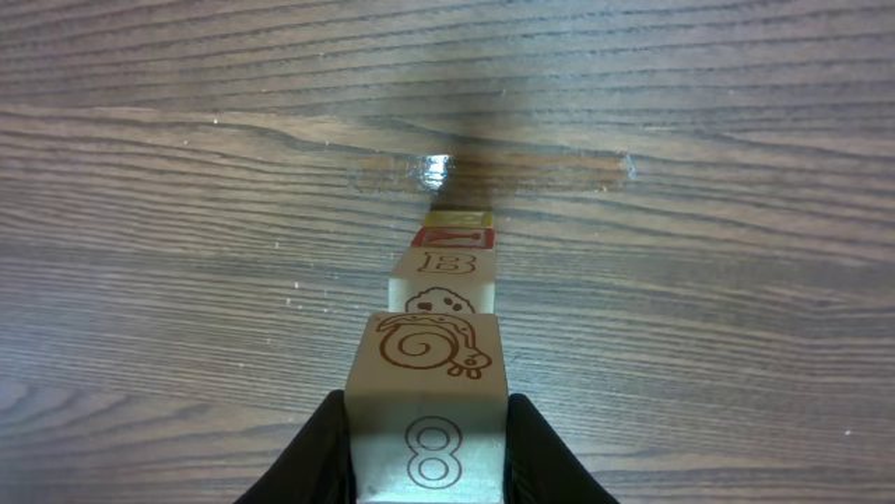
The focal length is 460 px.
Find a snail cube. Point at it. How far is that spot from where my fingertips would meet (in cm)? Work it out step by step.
Where the fingertips would meet: pixel (442, 417), depth ≈ 9.5 cm
Snail cube: pixel (427, 378), depth ≈ 8.4 cm
Forward = object depth − fingertip depth = 8.4 − 9.5 = -1.1 cm
Right of the fingertips ≈ -0.3 cm
Down from the fingertips ≈ -1.1 cm
Total distance = √(forward² + right² + down²) = √((-1.1)² + (-0.3)² + (-1.1)²) = 1.6 cm
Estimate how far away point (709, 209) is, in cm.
20.2
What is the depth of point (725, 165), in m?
0.196
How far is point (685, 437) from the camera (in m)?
0.237
